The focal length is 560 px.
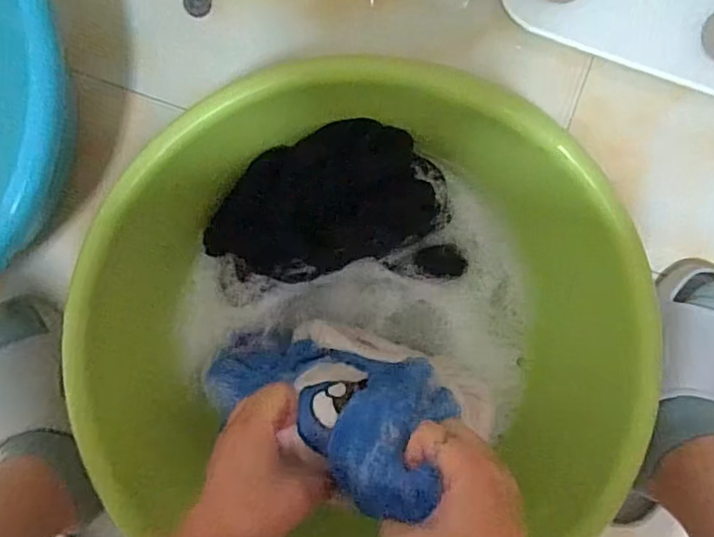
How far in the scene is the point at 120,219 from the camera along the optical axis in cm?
44.0

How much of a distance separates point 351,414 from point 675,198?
0.45m

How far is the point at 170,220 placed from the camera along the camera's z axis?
1.605ft

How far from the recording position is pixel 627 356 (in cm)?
44.3

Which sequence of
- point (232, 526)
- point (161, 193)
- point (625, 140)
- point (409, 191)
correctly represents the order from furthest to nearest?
point (625, 140), point (409, 191), point (161, 193), point (232, 526)

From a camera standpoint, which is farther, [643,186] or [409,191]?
[643,186]

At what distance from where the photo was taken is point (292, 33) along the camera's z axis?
57.0 cm

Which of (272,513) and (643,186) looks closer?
(272,513)

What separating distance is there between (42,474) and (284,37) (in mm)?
481

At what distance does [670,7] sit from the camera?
55.9 centimetres

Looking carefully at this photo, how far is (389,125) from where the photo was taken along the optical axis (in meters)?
0.51

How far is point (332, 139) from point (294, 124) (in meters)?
0.04

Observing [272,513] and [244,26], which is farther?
[244,26]

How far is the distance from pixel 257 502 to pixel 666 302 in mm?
445

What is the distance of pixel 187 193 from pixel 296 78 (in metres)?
0.14

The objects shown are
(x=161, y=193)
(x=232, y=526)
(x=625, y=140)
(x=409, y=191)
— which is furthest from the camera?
(x=625, y=140)

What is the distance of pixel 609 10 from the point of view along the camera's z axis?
1.840 ft

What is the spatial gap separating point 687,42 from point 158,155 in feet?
1.70

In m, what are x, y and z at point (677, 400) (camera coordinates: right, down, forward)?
(0.304, 0.125, 0.533)

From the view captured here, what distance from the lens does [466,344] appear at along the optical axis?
0.58 m

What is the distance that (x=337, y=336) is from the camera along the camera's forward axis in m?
0.51

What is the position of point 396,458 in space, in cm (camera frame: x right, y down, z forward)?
(2.4, 11.4, 33.9)

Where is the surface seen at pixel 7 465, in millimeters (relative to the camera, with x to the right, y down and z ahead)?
(-310, 175, 498)
